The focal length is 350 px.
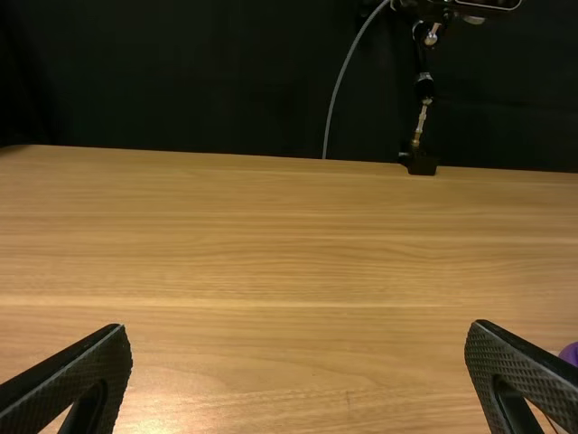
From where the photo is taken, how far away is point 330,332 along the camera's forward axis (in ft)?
0.939

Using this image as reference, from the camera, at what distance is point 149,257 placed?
34.9cm

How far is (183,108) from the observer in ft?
2.087

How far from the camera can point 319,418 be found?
0.224m

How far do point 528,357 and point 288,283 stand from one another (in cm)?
27.5

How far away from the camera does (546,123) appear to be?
727 millimetres

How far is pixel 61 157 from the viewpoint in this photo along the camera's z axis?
1.756ft

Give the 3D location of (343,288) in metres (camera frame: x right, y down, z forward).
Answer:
(0.049, 0.070, 0.334)

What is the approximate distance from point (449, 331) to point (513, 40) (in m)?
0.612

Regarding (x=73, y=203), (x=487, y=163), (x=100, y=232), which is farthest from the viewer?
(x=487, y=163)

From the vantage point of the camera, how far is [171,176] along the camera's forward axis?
1.674 ft

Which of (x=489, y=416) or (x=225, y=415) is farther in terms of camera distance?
(x=225, y=415)

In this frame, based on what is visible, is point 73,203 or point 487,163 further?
point 487,163

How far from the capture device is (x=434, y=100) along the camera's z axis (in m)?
0.692

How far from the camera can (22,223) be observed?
380mm

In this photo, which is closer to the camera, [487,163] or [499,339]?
[499,339]

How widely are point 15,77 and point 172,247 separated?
0.478 meters

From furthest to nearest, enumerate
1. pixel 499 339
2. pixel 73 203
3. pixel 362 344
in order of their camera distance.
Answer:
pixel 73 203, pixel 362 344, pixel 499 339

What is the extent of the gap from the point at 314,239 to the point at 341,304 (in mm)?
103

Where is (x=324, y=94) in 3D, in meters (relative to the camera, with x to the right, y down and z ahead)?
(0.059, -0.219, 0.641)

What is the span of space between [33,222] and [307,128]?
457 millimetres

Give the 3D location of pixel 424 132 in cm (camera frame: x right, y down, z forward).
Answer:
(27.2, -16.9, 72.2)

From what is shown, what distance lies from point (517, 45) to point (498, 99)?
3.81 inches
